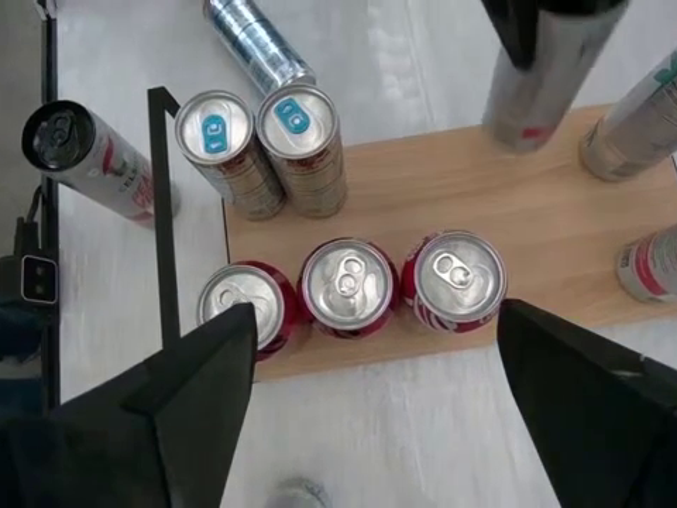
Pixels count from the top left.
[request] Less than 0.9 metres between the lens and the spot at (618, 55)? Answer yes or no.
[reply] yes
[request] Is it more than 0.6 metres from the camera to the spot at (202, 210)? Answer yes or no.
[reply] no
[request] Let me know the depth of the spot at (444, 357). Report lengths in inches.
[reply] approximately 16.7 inches
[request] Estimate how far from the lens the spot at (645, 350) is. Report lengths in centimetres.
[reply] approximately 41.7 centimetres
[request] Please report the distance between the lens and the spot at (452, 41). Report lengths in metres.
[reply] approximately 0.489 metres
